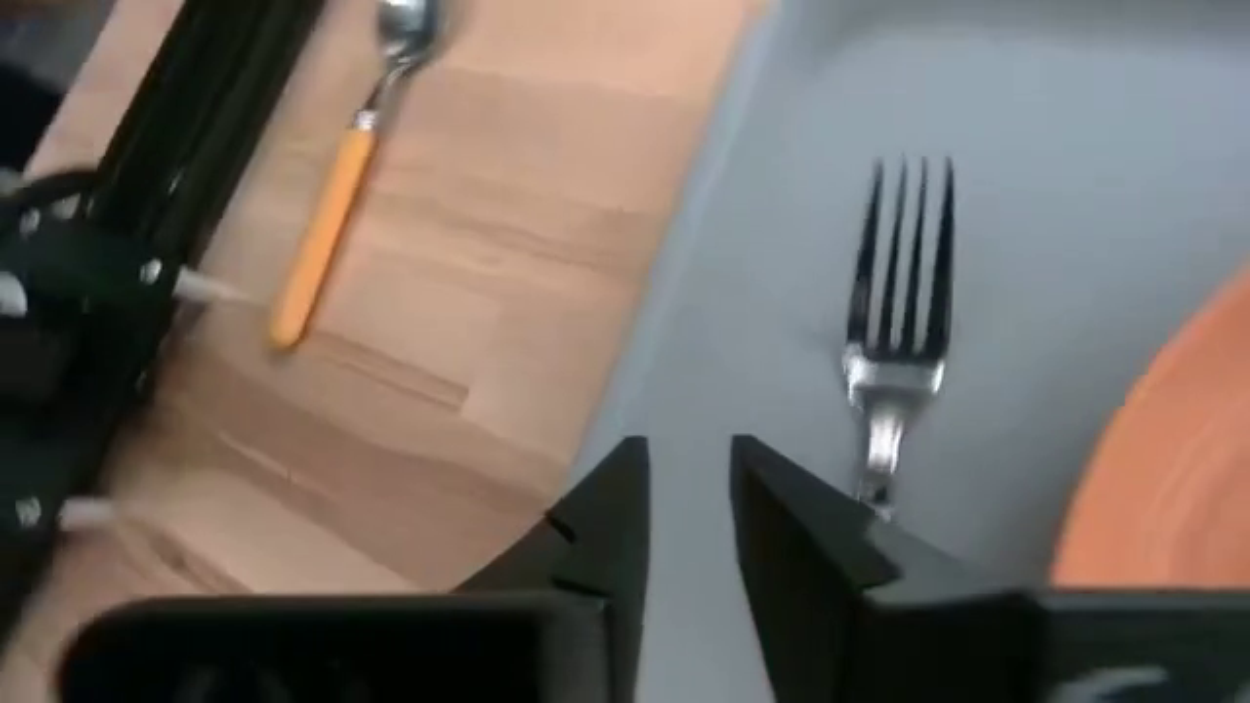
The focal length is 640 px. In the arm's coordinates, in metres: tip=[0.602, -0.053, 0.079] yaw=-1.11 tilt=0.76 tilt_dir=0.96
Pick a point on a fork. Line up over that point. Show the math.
Fork: pixel (883, 379)
Spot straight below the gripper: (789, 489)
Gap right in the image ≈ 0.027 m
Gap up in the image ≈ 0.029 m
Image right, in the arm's axes = (cos(yaw), sin(yaw)) = (cos(-1.11), sin(-1.11)) = (0.445, -0.896)
Image up, in the arm's axes = (-sin(yaw), cos(yaw)) = (0.896, 0.445)
Move = gap right · image right + gap up · image up = 0.027 · (0.445, -0.896) + 0.029 · (0.896, 0.445) = (0.038, -0.011) m
New position = tip + move = (0.602, -0.053) + (0.038, -0.011) = (0.640, -0.064) m
Distance to move = √(0.038² + (-0.011)²) = 0.040 m
Lined up already (within 0.02 m)? 0.040 ≥ 0.02, so no
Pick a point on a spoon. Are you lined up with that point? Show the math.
Spoon: pixel (352, 176)
Spot straight below the gripper: (789, 489)
Gap right in the image ≈ -0.168 m
Gap up in the image ≈ 0.130 m
Image right, in the arm's axes = (cos(yaw), sin(yaw)) = (cos(-1.11), sin(-1.11)) = (0.445, -0.896)
Image up, in the arm's axes = (-sin(yaw), cos(yaw)) = (0.896, 0.445)
Move = gap right · image right + gap up · image up = -0.168 · (0.445, -0.896) + 0.130 · (0.896, 0.445) = (0.042, 0.208) m
New position = tip + move = (0.602, -0.053) + (0.042, 0.208) = (0.644, 0.155) m
Distance to move = √(0.042² + 0.208²) = 0.212 m
Lined up (within 0.02 m)? 0.212 ≥ 0.02, so no
